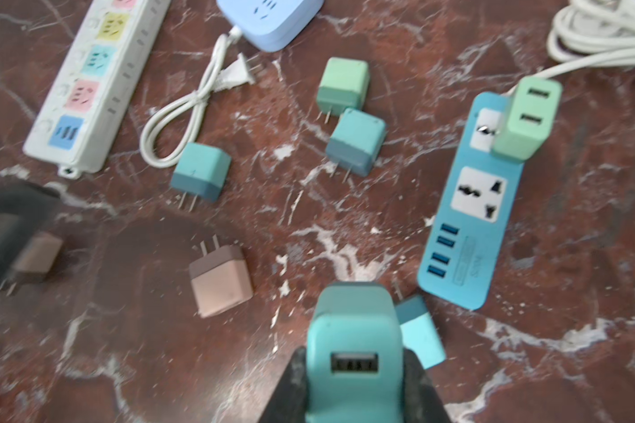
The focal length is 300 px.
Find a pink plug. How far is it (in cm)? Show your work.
Position in the image: (220, 278)
Edge pixels: (191, 281), (245, 266)
Apparent size = √((245 - 191)² + (281 - 266)²) = 56 px
Physical size ≈ 4.6 cm
Distance = focal length × physical size / apparent size = 300 × 4.6 / 56 = 24.6 cm
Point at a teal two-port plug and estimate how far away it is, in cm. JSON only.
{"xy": [352, 328], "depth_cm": 8.1}
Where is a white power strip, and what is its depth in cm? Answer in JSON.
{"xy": [105, 48], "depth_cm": 34.7}
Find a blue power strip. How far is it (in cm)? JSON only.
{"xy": [466, 245], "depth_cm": 22.6}
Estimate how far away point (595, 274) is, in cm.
23.3
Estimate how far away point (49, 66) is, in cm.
40.2
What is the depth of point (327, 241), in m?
0.276
